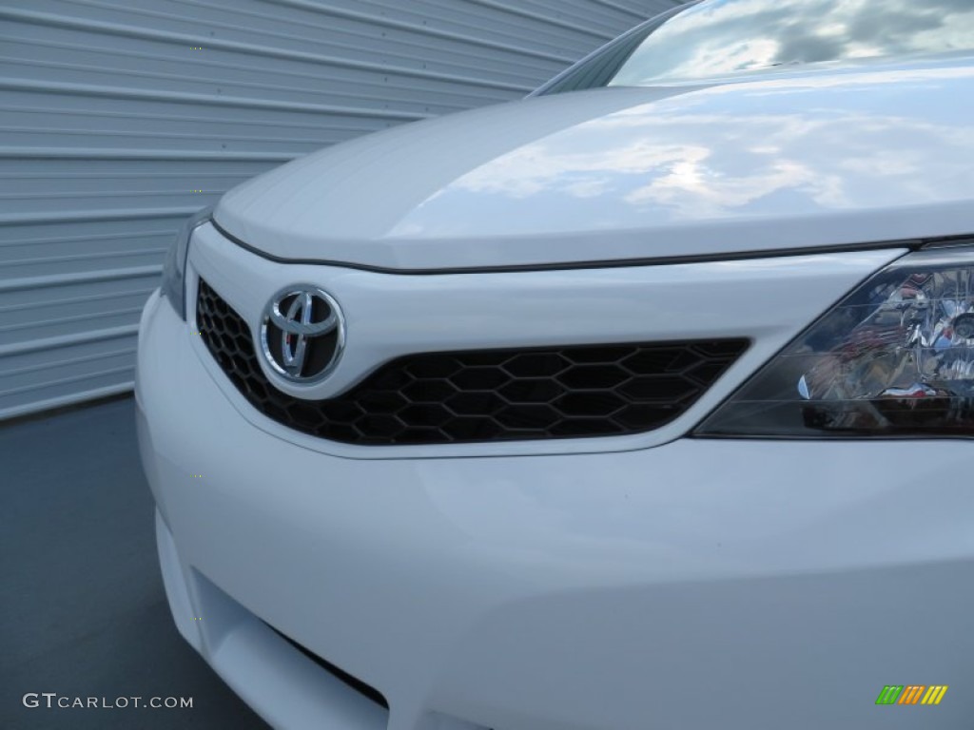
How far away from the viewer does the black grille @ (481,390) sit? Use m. 1.26 meters
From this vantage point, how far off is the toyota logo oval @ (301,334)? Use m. 1.33 meters
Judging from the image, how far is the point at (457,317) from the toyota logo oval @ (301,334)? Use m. 0.19 meters
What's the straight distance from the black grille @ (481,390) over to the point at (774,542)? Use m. 0.33 meters
